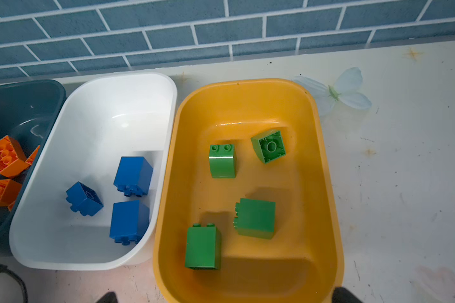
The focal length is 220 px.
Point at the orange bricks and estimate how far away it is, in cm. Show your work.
Location: (6, 156)
Endpoints: (5, 176), (16, 140)
Span in the image = √((16 − 5)² + (176 − 140)²) = 38 px
True span ≈ 6.1 cm
Depth = focal length × true span / span in the image = 220 × 6.1 / 38 = 35.3 cm
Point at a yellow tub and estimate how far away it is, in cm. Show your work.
Location: (327, 209)
Endpoints: (161, 198), (334, 203)
Span in the image = √((334 − 161)² + (203 − 198)²) = 173 px
True span ≈ 16.5 cm
Depth = focal length × true span / span in the image = 220 × 16.5 / 173 = 21.0 cm
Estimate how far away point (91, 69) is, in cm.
47.2
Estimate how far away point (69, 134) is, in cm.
30.2
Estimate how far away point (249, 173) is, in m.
0.292
